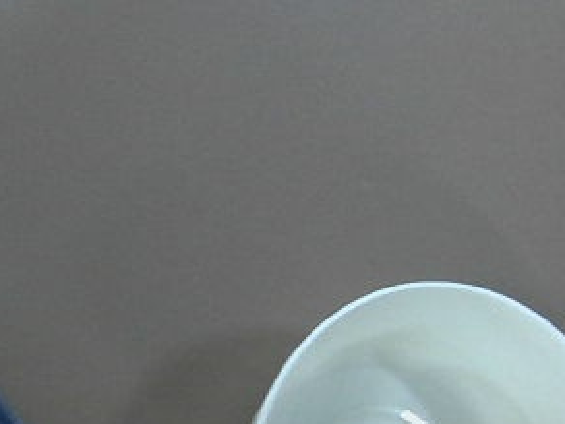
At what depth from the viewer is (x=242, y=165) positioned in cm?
30.2

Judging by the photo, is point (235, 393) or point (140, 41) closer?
point (235, 393)

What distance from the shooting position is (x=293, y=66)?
1.050ft

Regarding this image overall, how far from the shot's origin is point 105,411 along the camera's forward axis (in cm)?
26.1

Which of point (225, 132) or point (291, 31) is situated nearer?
point (225, 132)

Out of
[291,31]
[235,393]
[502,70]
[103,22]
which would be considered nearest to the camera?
[235,393]

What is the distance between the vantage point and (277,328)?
290mm

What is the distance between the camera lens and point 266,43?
0.319 m

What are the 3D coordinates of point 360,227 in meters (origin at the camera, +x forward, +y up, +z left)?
(0.311, -0.005, -0.027)

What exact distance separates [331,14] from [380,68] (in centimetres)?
2.6

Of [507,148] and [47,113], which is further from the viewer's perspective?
[507,148]

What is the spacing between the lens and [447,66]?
1.130 ft

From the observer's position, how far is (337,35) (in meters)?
0.331

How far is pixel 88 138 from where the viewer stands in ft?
0.933

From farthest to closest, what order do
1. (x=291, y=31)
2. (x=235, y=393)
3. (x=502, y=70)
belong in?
(x=502, y=70), (x=291, y=31), (x=235, y=393)

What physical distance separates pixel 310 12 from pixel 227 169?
70 mm

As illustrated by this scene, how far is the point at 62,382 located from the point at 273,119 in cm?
11.5

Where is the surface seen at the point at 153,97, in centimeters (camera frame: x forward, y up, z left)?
(29.7, 3.8, 4.2)

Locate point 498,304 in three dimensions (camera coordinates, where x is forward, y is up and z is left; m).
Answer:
(0.269, -0.027, -0.063)

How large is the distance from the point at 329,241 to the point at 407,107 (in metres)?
0.061

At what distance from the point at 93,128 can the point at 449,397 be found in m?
0.146

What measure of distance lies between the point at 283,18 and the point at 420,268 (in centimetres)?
10.0

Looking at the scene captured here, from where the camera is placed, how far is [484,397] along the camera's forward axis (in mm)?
300
